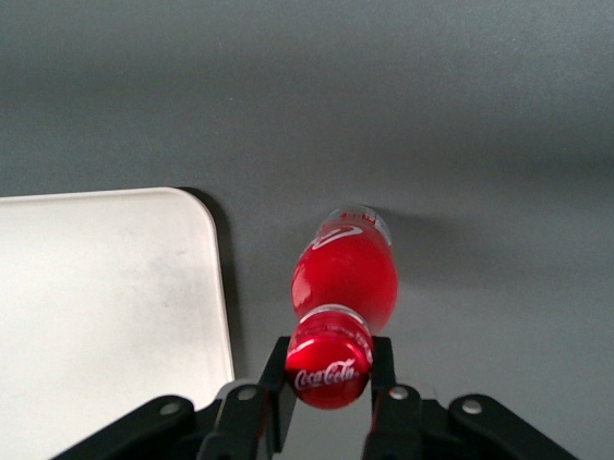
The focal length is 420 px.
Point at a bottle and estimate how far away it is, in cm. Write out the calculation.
Location: (345, 277)
Edge pixels: (292, 303), (392, 310)
Size in the image = sqrt((392 - 292)^2 + (310 - 303)^2) = 100 px
Actual size ≈ 4.5 cm
Distance from the camera = focal length * actual size / size in the image = 420 * 4.5 / 100 = 18.9 cm
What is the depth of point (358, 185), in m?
0.30
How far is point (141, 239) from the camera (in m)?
0.31
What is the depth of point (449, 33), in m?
0.28
